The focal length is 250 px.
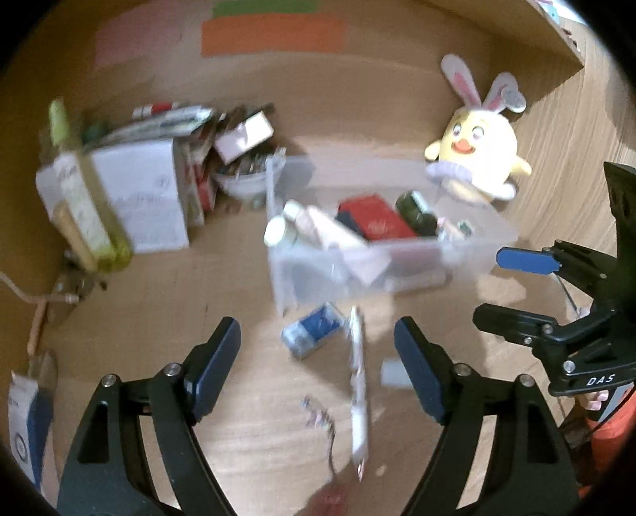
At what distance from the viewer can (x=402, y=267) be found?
197 millimetres

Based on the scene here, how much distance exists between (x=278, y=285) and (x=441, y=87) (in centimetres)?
44.7

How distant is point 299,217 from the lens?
0.276 m

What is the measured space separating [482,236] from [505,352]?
0.470ft

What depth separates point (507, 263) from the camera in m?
0.161

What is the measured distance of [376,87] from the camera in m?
0.320

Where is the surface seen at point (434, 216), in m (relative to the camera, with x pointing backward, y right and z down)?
(-0.263, 0.138, -0.048)

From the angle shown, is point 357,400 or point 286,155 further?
point 286,155

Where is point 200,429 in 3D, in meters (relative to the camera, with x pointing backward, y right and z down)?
(-0.133, -0.087, 0.129)

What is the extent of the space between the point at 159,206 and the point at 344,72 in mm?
319

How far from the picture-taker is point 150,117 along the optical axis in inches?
9.58

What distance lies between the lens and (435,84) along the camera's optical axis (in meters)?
0.321

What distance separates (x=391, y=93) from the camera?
33.1 centimetres

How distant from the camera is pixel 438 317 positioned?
217mm

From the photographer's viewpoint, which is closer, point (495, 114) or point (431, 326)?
point (431, 326)

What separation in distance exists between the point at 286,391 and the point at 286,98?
1.213 ft

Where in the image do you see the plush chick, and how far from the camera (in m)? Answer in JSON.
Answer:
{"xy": [477, 159], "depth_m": 0.301}

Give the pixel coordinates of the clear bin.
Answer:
(469, 254)
